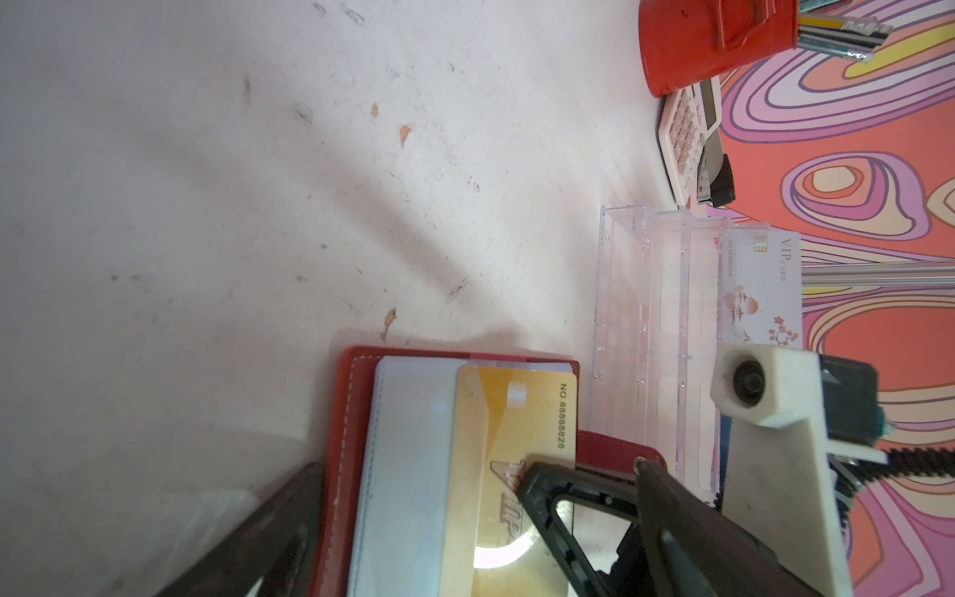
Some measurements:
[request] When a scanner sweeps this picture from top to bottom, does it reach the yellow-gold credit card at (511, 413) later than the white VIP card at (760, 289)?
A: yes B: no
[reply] A
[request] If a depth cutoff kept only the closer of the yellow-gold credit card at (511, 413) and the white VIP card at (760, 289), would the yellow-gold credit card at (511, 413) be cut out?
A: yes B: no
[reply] B
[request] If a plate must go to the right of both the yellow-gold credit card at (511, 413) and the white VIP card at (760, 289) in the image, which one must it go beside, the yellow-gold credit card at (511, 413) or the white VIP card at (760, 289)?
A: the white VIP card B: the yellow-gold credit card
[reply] A
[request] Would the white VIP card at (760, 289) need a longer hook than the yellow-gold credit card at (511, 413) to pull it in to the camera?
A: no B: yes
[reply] B
